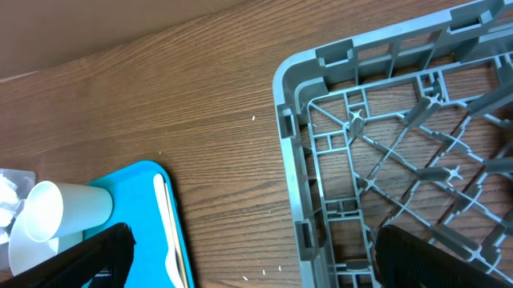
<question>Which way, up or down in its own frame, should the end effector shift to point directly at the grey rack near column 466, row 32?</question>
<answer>Up</answer>
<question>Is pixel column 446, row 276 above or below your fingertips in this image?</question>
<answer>Below</answer>
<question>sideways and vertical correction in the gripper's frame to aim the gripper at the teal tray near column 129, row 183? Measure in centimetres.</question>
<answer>Left by 19 centimetres, then down by 15 centimetres</answer>
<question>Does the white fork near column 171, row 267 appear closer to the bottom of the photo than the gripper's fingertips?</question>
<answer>Yes</answer>
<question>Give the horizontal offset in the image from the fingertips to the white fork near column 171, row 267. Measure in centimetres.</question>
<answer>Left by 11 centimetres</answer>
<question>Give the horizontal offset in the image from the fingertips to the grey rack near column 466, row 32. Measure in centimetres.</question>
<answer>Right by 16 centimetres</answer>
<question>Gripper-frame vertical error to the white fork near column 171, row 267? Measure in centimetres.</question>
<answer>Down by 21 centimetres</answer>
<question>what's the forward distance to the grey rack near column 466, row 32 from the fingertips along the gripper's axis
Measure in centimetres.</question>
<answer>About 14 centimetres</answer>
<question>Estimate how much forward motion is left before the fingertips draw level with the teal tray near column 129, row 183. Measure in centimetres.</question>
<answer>About 26 centimetres</answer>
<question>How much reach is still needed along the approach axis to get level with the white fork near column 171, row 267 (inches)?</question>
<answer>About 6 inches</answer>
